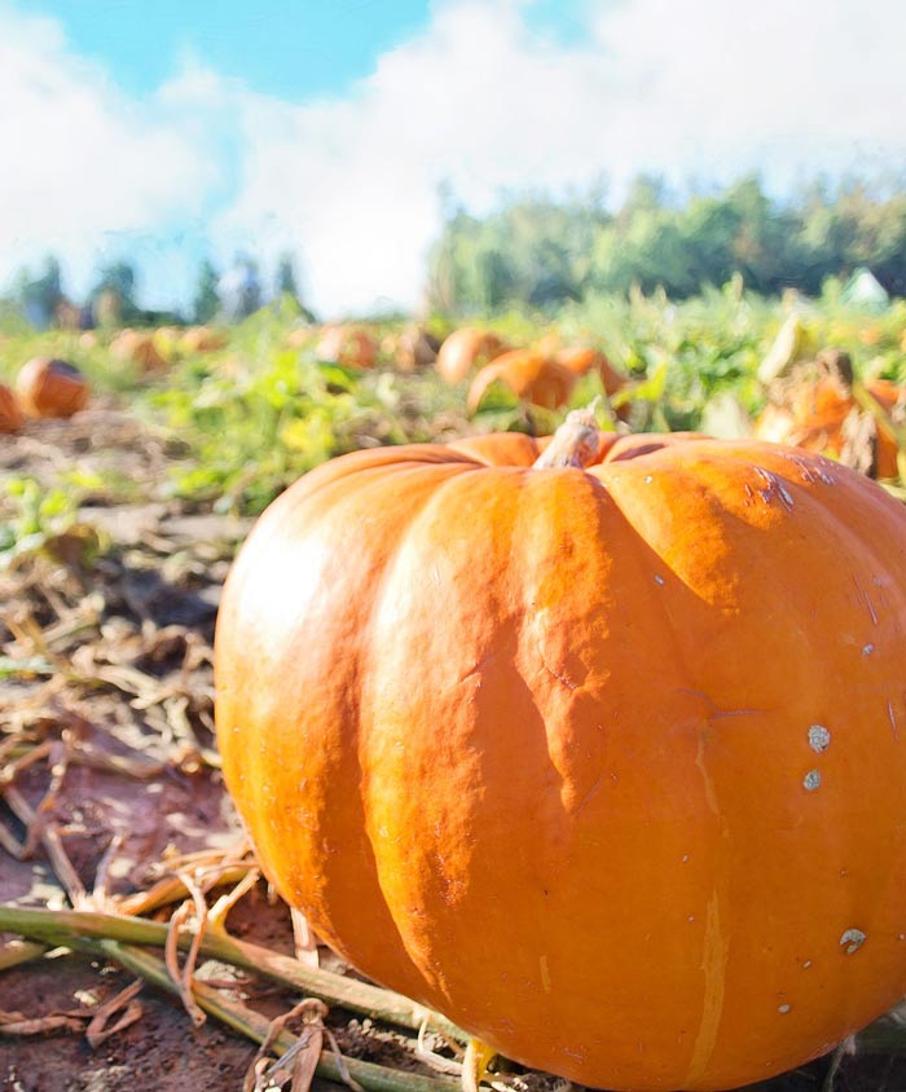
The distance from the camera to the pumpkin near <526, 379> comes out to four hundred fifty-four centimetres.
From where the picture was taken, the spot at <832, 764> is about one hundred fifty centimetres away.
The depth of the spot at <761, 859> is one hundred fifty centimetres.
